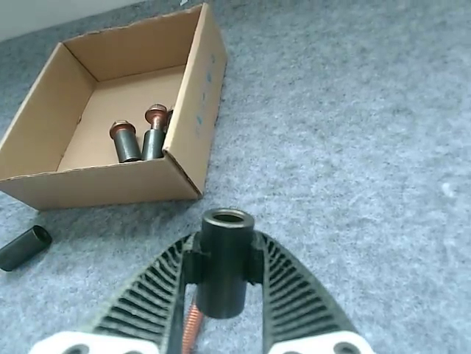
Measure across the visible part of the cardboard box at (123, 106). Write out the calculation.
Physical size: about 16.0 cm
Opposite edges: (16, 114), (218, 99)
Apparent size = sqrt((218 - 16)^2 + (114 - 99)^2) = 203 px
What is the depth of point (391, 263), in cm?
17.1
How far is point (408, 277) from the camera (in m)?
0.165
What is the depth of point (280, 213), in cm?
20.6
